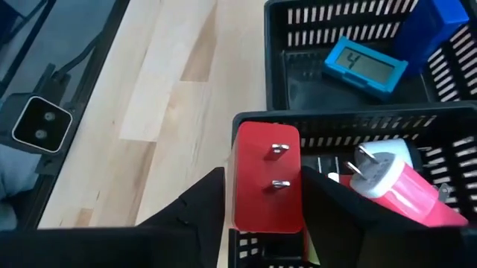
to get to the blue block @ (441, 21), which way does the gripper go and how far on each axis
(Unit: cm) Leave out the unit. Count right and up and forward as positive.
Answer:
(+12.4, +7.0, +8.4)
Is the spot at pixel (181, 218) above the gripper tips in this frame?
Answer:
no
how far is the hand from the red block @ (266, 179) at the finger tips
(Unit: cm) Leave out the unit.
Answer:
1.0
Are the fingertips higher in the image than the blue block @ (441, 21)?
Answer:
no
